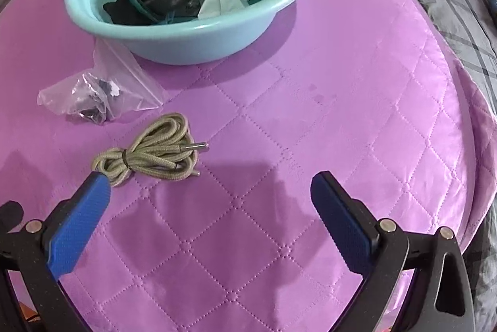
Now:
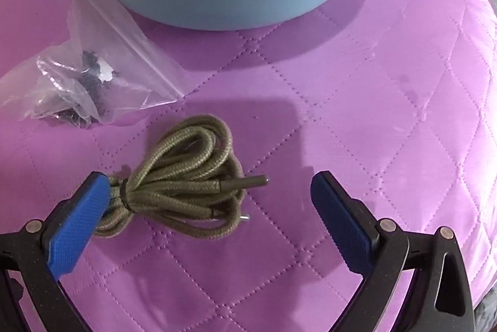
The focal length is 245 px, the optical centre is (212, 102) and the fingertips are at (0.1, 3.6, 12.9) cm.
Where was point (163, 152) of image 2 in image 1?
[148, 132]
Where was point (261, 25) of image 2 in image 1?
[211, 60]
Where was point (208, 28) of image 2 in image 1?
[178, 64]
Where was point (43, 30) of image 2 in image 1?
[63, 58]
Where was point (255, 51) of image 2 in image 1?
[207, 77]
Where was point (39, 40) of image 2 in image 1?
[60, 66]
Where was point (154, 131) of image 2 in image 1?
[144, 125]
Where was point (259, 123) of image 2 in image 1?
[208, 118]
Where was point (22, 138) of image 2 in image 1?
[50, 134]
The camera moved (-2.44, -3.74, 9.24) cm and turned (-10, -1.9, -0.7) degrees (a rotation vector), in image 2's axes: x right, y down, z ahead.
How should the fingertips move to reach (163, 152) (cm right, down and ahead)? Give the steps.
In image 1: (148, 132)
Lens distortion: small
Corrected for the turn = (148, 132) rotated by (10, 1.9, 0.7) degrees = (157, 88)
Shift in y = 88 - 152 = -64 px
Pixels from centre = 88 - 102 = -14 px
Depth = (focal length * move down - pixels from centre * move ahead) / shift = (245 * (-3.74) - (-14) * 9.24) / (-64) = (-916.3 - (-129.36)) / (-64) = -786.94 / (-64) = 12.3 cm
Right of the camera = (x - centre x) * depth / focal length = (163 - 212) * 12.3 / 245 = -2.5 cm
Down from the camera = (y - centre y) * depth / focal length = (152 - 102) * 12.3 / 245 = 2.5 cm
Offset = (right, down, depth) - fingertips = (-2.5, 2.5, 12.3) - (0.1, 3.6, 12.9) = (-2.6, -1.1, -0.6) cm
Between the fingers? maybe
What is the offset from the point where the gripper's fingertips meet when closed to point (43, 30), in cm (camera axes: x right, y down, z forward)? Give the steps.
In image 1: (63, 58)
Lens distortion: too large to triangulate
Estimated depth ≈ 17.9 cm
Right of the camera ≈ -15.5 cm
Down from the camera ≈ -6.7 cm
Offset = (right, down, depth) - fingertips = (-15.5, -6.7, 17.9) - (0.1, 3.6, 12.9) = (-15.6, -10.3, 5.0) cm
Between the fingers? no
